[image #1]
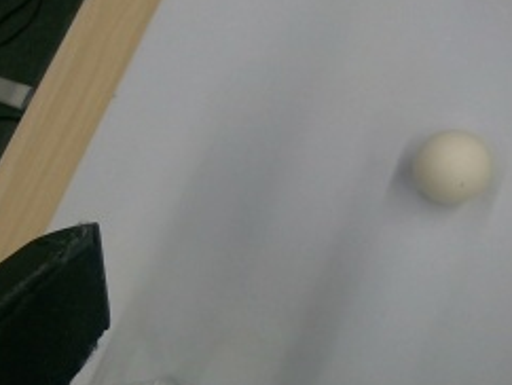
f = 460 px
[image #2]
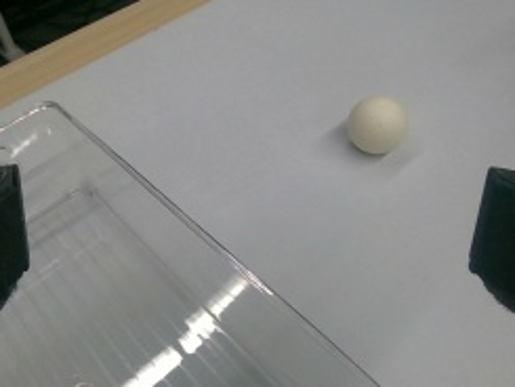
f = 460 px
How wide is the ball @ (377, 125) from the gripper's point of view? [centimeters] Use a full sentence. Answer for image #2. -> The real width of the ball @ (377, 125) is roughly 4.1 centimeters.
